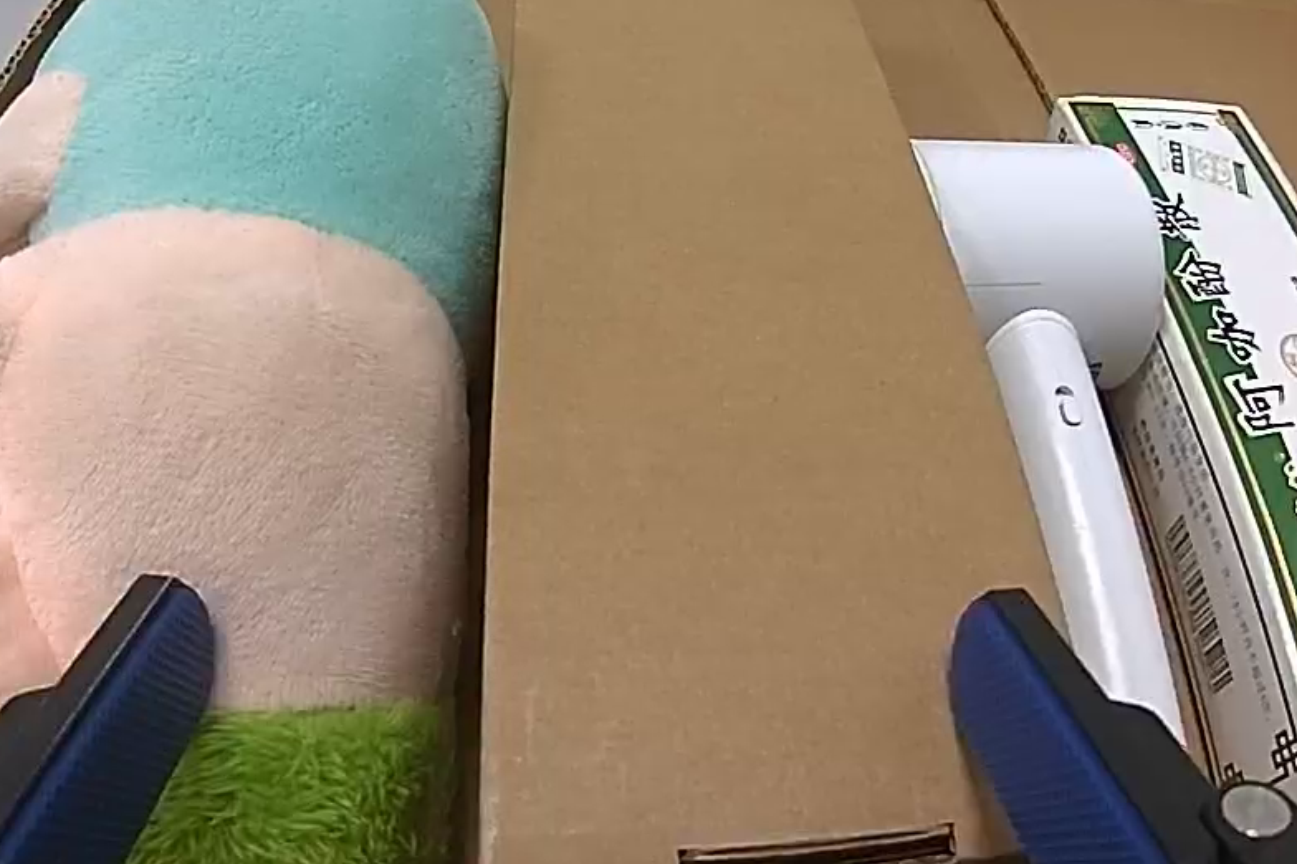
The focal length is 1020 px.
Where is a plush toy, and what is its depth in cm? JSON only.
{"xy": [207, 360], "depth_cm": 12.5}
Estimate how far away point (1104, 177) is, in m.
0.19
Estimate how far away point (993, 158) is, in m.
0.20
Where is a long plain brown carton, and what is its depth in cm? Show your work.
Pixel: (750, 449)
Opposite edges: (491, 406), (1002, 420)
Size in the image = sqrt((1002 - 491)^2 + (420 - 406)^2) = 511 px
Actual size ≈ 7.6 cm
Depth = focal length * actual size / size in the image = 1020 * 7.6 / 511 = 15.2 cm
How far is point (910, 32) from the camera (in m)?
0.32
